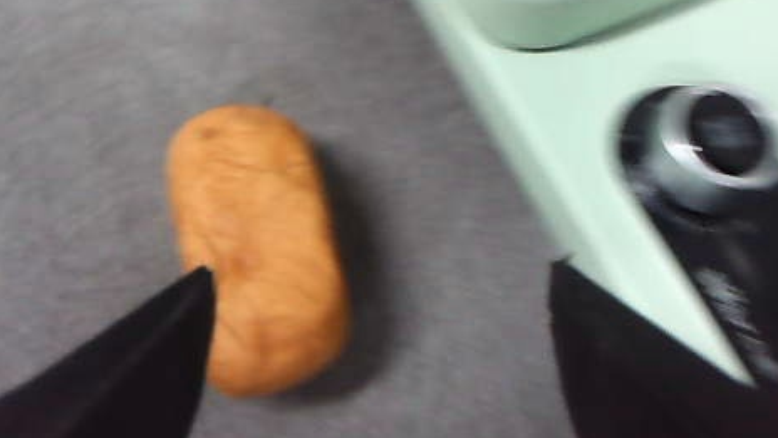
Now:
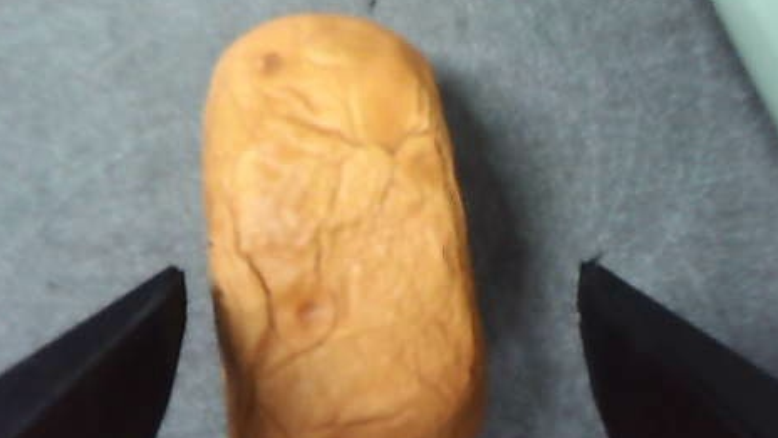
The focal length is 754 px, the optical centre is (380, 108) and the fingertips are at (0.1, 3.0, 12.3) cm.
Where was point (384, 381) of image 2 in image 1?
[286, 297]
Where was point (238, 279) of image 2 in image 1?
[200, 248]
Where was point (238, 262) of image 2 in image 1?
[199, 240]
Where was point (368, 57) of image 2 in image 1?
[267, 126]
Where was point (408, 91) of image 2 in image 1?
[292, 142]
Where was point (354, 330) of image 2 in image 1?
[267, 270]
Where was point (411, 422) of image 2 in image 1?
[302, 319]
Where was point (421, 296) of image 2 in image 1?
[304, 250]
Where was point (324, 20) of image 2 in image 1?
[239, 108]
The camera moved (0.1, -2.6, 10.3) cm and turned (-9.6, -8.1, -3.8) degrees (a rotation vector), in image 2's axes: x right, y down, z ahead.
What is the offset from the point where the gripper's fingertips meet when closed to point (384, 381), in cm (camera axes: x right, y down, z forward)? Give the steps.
Same point in image 1: (286, 297)
Lens distortion: small
With the camera's turn undone = (286, 297) rotated by (9.6, 8.1, 3.8) degrees = (387, 163)
Parallax in y = 163 − 381 = -218 px
Pixels from centre = 163 − 108 = 55 px
Depth = (focal length × move down − pixels from centre × move ahead) ÷ parallax = (754 × (-2.6) − 55 × 10.3) ÷ (-218) = (-1960.4 − 566.5) ÷ (-218) = -2526.9 ÷ (-218) = 11.6 cm
Right of the camera = (x − centre x) × depth ÷ focal length = (384 − 380) × 11.6 ÷ 754 = 0.1 cm
Down from the camera = (y − centre y) × depth ÷ focal length = (381 − 108) × 11.6 ÷ 754 = 4.2 cm
From the fingertips = (right, down, depth) − fingertips = (0.1, 4.2, 11.6) − (0.1, 3.0, 12.3) = (0.0, 1.2, -0.7) cm
Between the fingers? yes
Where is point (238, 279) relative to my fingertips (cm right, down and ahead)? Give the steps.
Same point in image 1: (200, 248)
Lens distortion: small
With the camera's turn undone = (200, 248) rotated by (9.6, 8.1, 3.8) degrees = (307, 110)
Parallax in y = 110 − 279 = -169 px
Pixels from centre = 110 − 108 = 2 px
Depth = (focal length × move down − pixels from centre × move ahead) ÷ parallax = (754 × (-2.6) − 2 × 10.3) ÷ (-169) = (-1960.4 − 20.6) ÷ (-169) = -1981 ÷ (-169) = 11.7 cm
Right of the camera = (x − centre x) × depth ÷ focal length = (238 − 380) × 11.7 ÷ 754 = -2.2 cm
Down from the camera = (y − centre y) × depth ÷ focal length = (279 − 108) × 11.7 ÷ 754 = 2.7 cm
From the fingertips = (right, down, depth) − fingertips = (-2.2, 2.7, 11.7) − (0.1, 3.0, 12.3) = (-2.3, -0.3, -0.6) cm
Between the fingers? maybe
